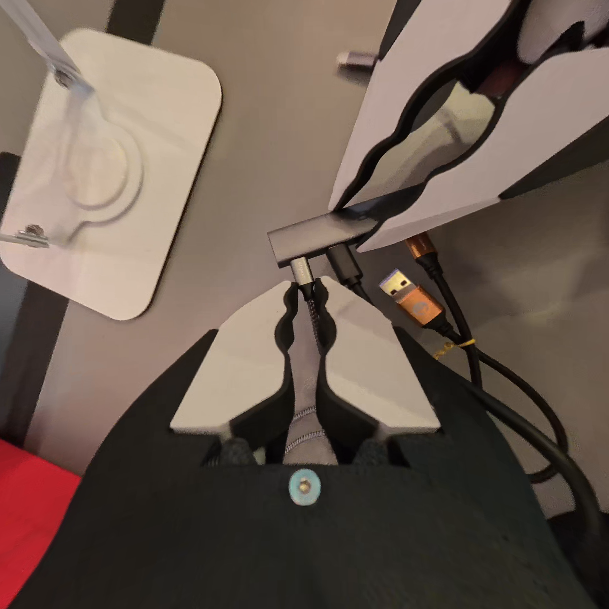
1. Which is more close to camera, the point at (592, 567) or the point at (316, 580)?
the point at (316, 580)
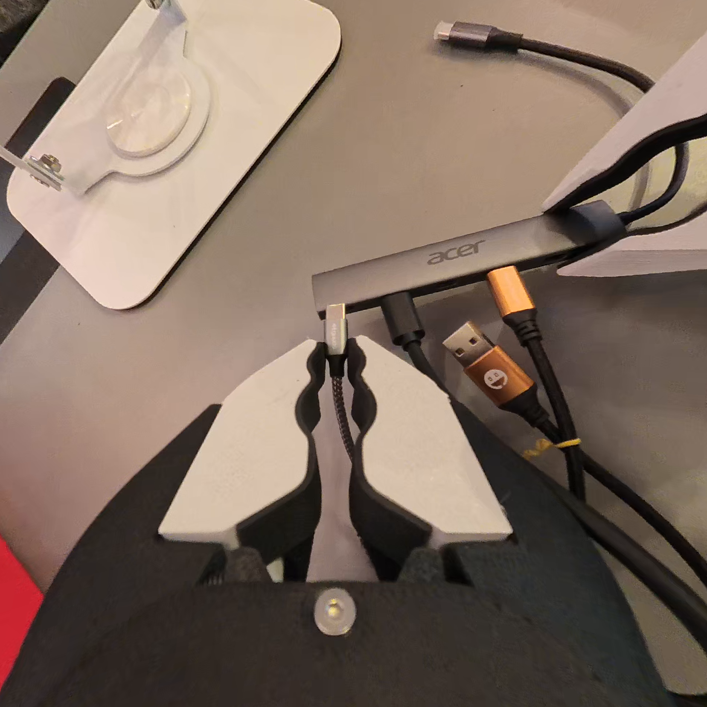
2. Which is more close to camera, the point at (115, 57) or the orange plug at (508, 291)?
the orange plug at (508, 291)
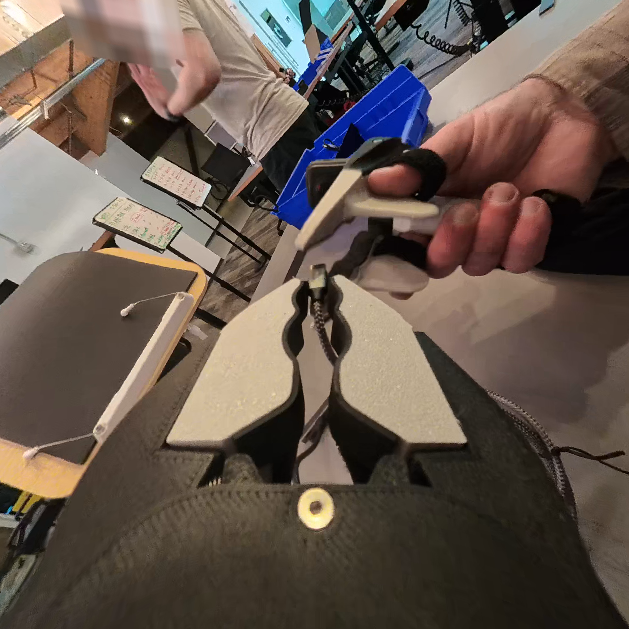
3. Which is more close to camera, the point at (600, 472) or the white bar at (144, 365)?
the point at (600, 472)
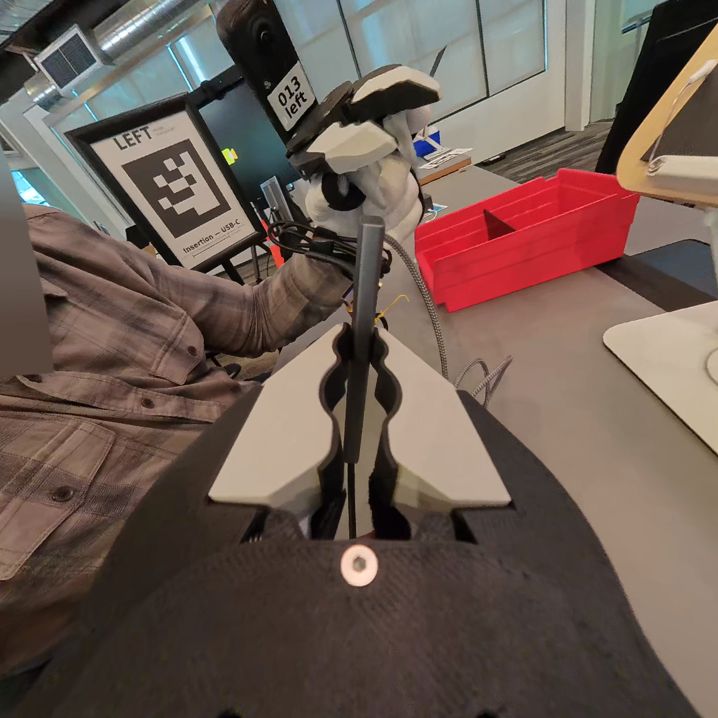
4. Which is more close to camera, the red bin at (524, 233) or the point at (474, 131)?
the red bin at (524, 233)
